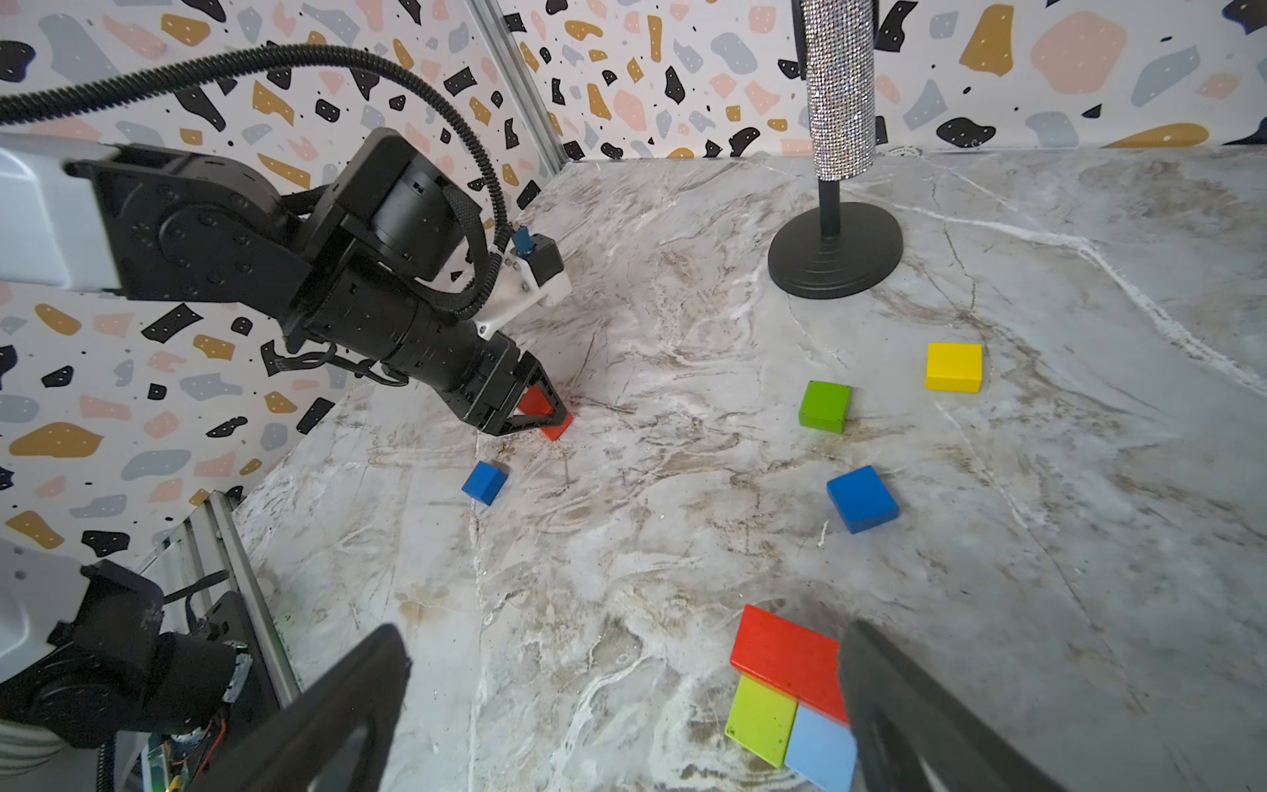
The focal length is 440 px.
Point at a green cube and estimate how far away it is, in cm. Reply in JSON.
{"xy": [825, 405], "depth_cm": 32.0}
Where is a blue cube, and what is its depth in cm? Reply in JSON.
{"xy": [864, 501], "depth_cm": 27.3}
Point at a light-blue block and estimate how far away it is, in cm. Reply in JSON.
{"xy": [820, 757], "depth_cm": 21.4}
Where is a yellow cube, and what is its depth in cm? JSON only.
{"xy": [952, 358], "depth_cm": 30.3}
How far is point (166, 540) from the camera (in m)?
0.582
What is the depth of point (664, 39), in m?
0.572
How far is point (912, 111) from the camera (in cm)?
47.0
